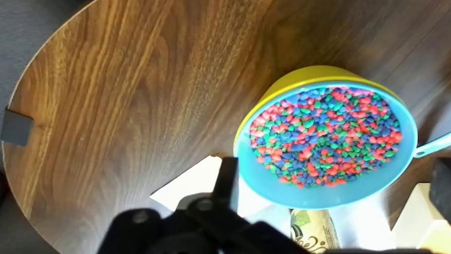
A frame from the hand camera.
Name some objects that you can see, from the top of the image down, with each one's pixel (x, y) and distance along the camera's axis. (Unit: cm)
1. yellow bowl: [306, 76]; 31.0 cm
2. colorful pebble: [330, 136]; 37.0 cm
3. light blue bowl: [266, 185]; 39.2 cm

